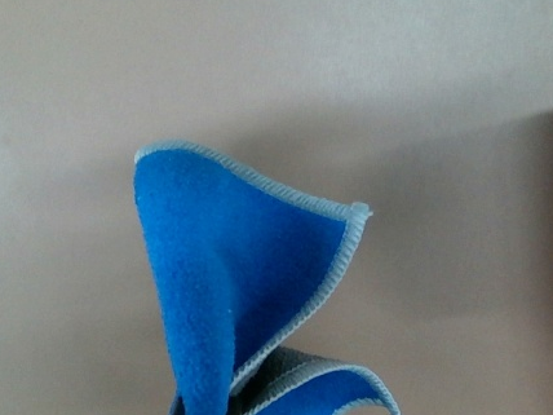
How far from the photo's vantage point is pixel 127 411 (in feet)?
1.509

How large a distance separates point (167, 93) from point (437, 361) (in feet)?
0.993

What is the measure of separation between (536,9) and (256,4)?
0.607 feet

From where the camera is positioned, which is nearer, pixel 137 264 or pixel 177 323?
pixel 177 323

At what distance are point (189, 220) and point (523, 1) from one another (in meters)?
0.289

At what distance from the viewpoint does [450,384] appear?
0.410 metres

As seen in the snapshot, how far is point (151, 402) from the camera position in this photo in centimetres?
45.4

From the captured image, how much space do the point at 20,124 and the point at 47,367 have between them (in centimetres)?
23.1

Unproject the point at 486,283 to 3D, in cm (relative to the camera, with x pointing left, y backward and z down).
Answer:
(-15.9, -38.8, 5.9)

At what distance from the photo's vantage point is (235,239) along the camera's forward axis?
0.611ft

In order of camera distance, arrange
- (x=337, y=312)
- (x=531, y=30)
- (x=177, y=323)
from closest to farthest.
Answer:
(x=177, y=323) → (x=531, y=30) → (x=337, y=312)

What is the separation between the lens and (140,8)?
374 mm

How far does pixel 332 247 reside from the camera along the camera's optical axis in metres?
0.188

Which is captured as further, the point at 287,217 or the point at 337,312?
the point at 337,312

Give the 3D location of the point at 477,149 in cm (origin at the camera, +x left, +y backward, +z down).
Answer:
(-14.2, -36.7, -4.0)

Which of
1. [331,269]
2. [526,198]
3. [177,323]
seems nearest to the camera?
[177,323]

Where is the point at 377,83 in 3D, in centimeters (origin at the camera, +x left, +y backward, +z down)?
(-7.1, -36.5, -8.7)

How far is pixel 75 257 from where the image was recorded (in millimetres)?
429

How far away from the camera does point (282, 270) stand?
0.187 metres

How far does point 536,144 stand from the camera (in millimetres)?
361

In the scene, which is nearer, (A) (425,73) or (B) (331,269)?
(B) (331,269)

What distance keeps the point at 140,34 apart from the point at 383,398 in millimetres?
308

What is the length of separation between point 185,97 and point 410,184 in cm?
18.1
